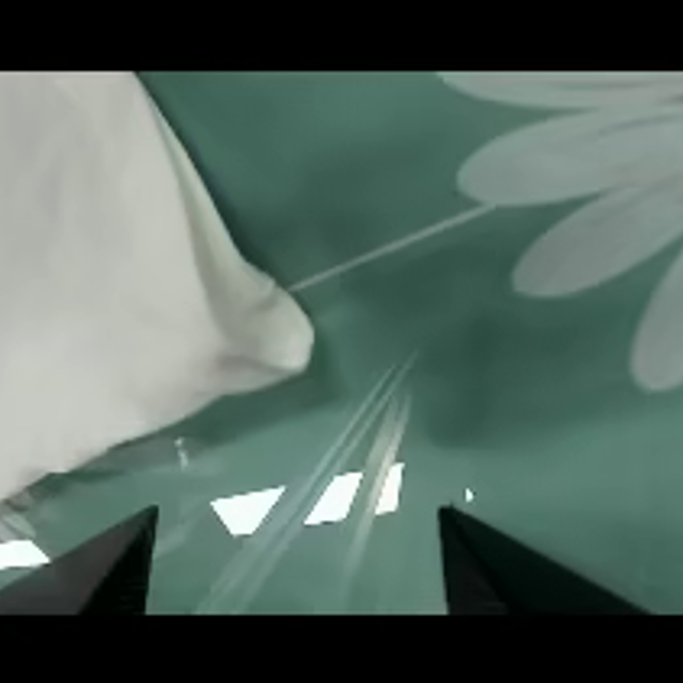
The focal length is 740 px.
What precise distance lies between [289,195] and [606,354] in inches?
3.12

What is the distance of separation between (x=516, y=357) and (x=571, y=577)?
0.164 feet

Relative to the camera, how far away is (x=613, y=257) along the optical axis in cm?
15.3

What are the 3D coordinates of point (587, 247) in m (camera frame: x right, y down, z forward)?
(0.049, -0.019, 0.154)

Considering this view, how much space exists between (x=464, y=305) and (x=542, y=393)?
2.8 centimetres

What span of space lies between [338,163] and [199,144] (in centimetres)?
3.6

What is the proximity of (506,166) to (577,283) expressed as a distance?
0.029 meters

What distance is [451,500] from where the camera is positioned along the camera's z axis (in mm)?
202

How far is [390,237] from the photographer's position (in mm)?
171

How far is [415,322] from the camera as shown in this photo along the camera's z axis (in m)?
0.179

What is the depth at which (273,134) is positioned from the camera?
0.557ft

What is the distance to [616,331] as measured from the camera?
0.527 feet

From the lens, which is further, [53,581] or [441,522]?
[441,522]

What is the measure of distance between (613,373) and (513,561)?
46 mm

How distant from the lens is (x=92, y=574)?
14.4 cm

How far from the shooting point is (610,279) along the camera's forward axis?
0.156 meters

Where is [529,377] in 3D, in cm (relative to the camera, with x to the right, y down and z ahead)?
(4.3, 0.8, 17.4)

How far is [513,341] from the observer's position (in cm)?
17.2

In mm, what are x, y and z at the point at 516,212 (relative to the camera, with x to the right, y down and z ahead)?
(36, -26, 157)
